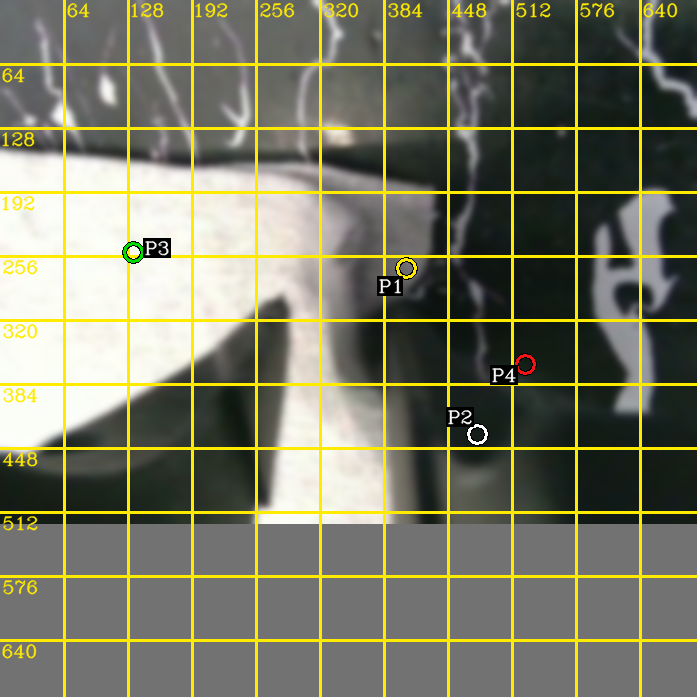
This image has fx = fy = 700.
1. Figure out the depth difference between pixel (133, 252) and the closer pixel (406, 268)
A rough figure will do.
approximately 5 cm
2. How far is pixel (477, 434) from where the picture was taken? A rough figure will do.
approximately 8 cm
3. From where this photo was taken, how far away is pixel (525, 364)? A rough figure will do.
approximately 14 cm
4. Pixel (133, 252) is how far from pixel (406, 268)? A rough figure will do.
approximately 8 cm
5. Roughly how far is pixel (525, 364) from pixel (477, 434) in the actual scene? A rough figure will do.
approximately 7 cm
